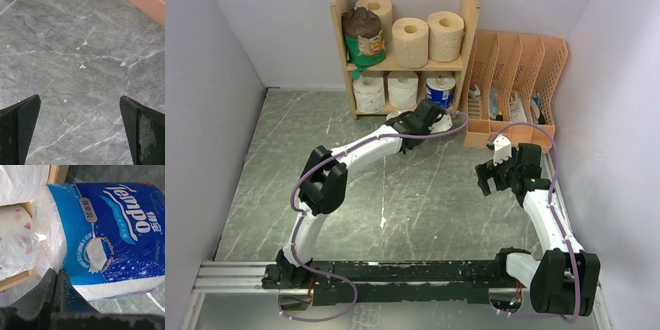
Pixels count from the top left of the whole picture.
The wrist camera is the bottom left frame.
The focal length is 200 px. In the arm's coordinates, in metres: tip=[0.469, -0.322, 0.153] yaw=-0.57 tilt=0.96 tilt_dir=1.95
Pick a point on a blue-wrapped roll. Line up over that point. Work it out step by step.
Blue-wrapped roll: pixel (119, 231)
Where the gripper would land: (158, 236)
Gap right in the picture ≈ 0.026 m (measured parallel to the ground, though from here the point appears left of the landing spot)
Gap up in the picture ≈ 0.033 m
Picture right, in the arm's axes = (cos(yaw), sin(yaw)) = (cos(-0.57), sin(-0.57)) = (0.842, -0.540)
Picture up, in the arm's axes = (-sin(yaw), cos(yaw)) = (0.540, 0.842)
Move = gap right * picture right + gap up * picture up = 0.026 * (0.842, -0.540) + 0.033 * (0.540, 0.842) = (0.040, 0.014) m
Goal = tip + move = (0.469, -0.322) + (0.040, 0.014) = (0.509, -0.308) m
Length of the move = sqrt(0.040^2 + 0.014^2) = 0.042 m
Already lined up (within 0.02 m)? 0.042 >= 0.02, so no
